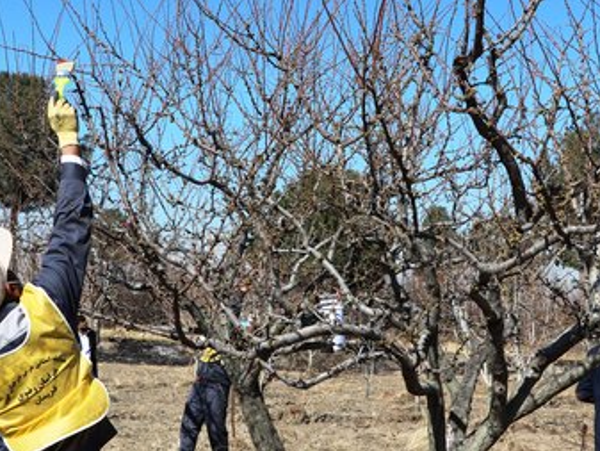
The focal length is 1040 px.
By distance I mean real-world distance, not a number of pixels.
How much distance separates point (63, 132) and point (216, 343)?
2.88ft

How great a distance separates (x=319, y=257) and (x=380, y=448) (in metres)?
7.64

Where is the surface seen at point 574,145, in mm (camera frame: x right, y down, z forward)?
(1111, -325, 4179)

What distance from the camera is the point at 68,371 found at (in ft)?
10.2

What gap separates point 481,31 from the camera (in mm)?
2667

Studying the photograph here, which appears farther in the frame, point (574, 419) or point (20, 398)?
point (574, 419)

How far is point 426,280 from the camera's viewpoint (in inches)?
158

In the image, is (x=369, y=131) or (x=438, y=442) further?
(x=438, y=442)

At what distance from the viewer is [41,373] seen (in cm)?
303

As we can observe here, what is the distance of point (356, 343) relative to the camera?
397cm

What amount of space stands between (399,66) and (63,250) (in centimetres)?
137

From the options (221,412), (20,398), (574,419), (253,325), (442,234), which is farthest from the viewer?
(574,419)

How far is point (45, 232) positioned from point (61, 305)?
18.0ft

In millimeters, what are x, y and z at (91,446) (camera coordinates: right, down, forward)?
(-620, 657, 3099)

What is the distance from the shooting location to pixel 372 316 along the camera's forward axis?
3.60 metres

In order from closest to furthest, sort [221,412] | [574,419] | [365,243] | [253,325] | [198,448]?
[253,325] < [365,243] < [221,412] < [198,448] < [574,419]

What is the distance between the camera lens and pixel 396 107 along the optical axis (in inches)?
134

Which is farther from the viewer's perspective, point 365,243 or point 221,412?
point 221,412

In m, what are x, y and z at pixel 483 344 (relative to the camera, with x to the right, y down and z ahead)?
(0.70, 0.46, 3.97)

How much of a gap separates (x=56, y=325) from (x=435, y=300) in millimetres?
1400

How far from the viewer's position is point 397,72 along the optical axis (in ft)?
12.0

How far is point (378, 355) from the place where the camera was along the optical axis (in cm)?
387

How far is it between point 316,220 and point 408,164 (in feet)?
9.07
